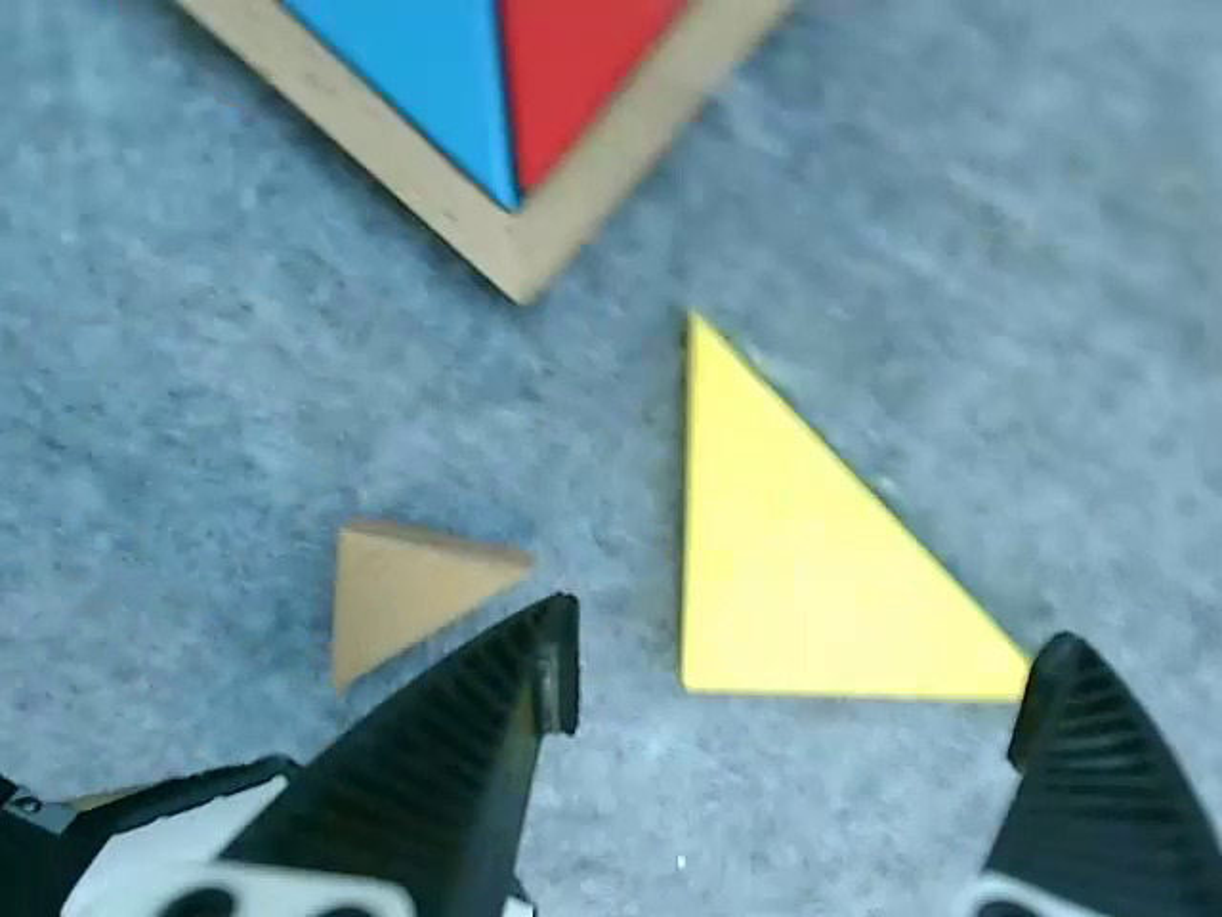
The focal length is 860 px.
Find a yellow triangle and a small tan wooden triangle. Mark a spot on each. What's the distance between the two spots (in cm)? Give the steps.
Yellow triangle: at (812, 593), depth ~ 15.4 cm
Small tan wooden triangle: at (409, 581), depth ~ 15.1 cm
Gap across the image ~ 7.1 cm
Depth gap = 15.4 - 15.1 = 0.3 cm
Straight-line distance = sqrt(gap across the image**2 + depth gap**2) = sqrt(7.1**2 + 0.3**2) = 7.1 cm
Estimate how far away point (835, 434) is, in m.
0.145
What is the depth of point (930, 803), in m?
0.176
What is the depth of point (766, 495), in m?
0.146
